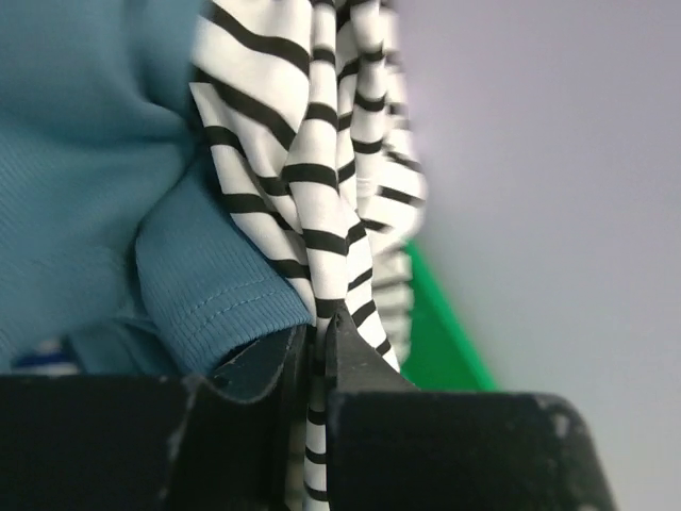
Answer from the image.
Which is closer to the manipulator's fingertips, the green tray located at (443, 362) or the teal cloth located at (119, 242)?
the teal cloth
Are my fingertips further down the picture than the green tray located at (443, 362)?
no
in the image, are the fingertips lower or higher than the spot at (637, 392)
higher
